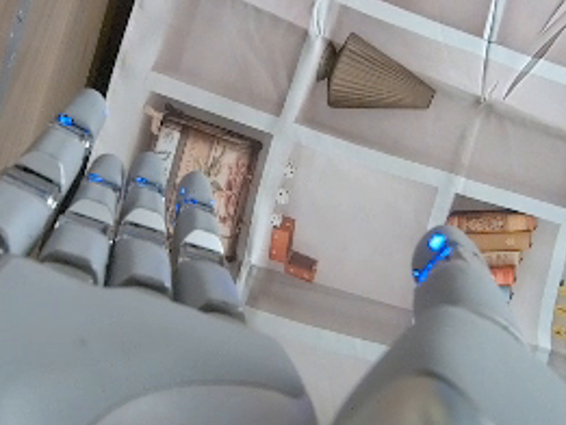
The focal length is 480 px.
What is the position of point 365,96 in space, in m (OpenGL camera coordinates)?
(0.088, 0.120, -0.535)

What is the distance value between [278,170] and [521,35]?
320 millimetres

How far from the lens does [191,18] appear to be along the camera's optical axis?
47.6 centimetres

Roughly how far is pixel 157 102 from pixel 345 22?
0.22 m

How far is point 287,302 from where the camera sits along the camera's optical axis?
1.717 ft

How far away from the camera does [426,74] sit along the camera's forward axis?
0.55m

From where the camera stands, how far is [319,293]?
532mm

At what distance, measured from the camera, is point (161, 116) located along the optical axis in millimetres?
481

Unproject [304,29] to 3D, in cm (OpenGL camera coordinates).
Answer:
(2.1, 18.2, -50.3)

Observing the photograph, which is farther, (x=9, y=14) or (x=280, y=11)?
(x=280, y=11)

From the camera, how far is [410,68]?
540mm

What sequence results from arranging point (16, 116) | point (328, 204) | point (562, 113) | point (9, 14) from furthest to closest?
point (562, 113)
point (328, 204)
point (16, 116)
point (9, 14)

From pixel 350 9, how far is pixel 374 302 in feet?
0.97

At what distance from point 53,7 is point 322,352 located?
15.80 inches

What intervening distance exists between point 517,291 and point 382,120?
0.24 m

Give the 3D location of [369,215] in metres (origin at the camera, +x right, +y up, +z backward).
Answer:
(0.094, -0.001, -0.551)

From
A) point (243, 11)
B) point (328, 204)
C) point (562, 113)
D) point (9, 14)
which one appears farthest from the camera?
point (562, 113)

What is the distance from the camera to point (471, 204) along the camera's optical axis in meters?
0.58

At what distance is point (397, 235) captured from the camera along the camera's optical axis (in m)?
0.56

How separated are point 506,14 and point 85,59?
1.541ft

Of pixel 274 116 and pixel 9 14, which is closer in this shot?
pixel 9 14

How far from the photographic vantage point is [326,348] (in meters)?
0.53

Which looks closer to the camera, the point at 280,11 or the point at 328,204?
the point at 280,11
